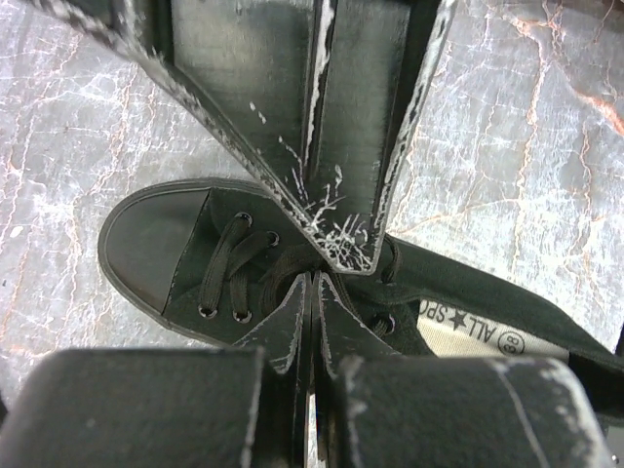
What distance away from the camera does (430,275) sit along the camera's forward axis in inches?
6.87

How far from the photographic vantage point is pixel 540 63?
9.51 inches

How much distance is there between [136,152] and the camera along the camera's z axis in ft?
0.800

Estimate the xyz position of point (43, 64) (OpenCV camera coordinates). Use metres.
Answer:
(-0.189, -0.117, 0.260)

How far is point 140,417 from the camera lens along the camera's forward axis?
0.030 metres

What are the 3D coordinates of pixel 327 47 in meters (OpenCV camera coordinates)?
(0.002, -0.039, 0.079)

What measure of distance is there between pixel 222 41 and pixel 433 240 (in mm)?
172

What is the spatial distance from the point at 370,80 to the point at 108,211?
0.209 m

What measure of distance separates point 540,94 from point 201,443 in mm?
277

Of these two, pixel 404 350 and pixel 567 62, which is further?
pixel 567 62

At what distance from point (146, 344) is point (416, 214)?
0.175 metres

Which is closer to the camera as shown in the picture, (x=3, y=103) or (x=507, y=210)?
(x=507, y=210)

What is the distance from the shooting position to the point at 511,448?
29 mm

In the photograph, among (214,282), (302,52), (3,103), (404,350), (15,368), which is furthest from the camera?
(3,103)

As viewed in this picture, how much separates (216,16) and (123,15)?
0.018m

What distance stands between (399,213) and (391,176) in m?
0.134

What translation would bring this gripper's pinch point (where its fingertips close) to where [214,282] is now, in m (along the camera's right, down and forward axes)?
(-0.045, 0.003, 0.025)

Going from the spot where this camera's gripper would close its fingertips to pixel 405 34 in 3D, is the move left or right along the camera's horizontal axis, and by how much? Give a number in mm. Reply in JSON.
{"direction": "right", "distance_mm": 20}

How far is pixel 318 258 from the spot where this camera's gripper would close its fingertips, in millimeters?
33

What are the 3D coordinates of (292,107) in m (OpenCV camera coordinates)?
(-0.006, -0.030, 0.090)

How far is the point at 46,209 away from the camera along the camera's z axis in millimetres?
239

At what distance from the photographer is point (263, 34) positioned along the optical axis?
8.2 cm

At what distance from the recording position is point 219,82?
86 mm

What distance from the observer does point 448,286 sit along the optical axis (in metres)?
0.170

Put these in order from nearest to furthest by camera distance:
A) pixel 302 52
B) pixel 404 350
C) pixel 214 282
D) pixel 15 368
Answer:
pixel 302 52
pixel 404 350
pixel 214 282
pixel 15 368

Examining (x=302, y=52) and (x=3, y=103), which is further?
(x=3, y=103)

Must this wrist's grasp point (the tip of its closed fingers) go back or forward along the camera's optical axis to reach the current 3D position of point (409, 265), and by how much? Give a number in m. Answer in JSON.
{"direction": "forward", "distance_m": 0.029}
